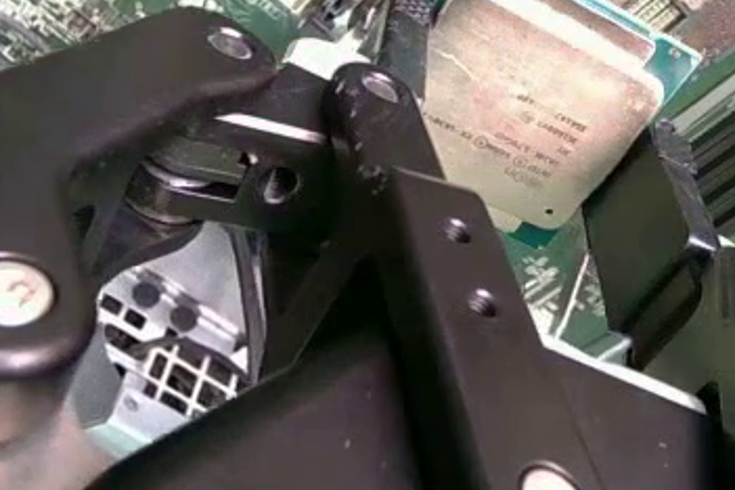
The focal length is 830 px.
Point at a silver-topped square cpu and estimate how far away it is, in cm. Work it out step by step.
Location: (539, 91)
Edges: (428, 42), (622, 153)
Apparent size = √((622 - 428)² + (153 - 42)²) = 224 px
Real size ≈ 4.2 cm
Depth = focal length · real size / apparent size = 830 · 4.2 / 224 = 15.6 cm
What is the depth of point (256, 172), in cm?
10.8
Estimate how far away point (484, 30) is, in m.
0.142
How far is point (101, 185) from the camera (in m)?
0.086
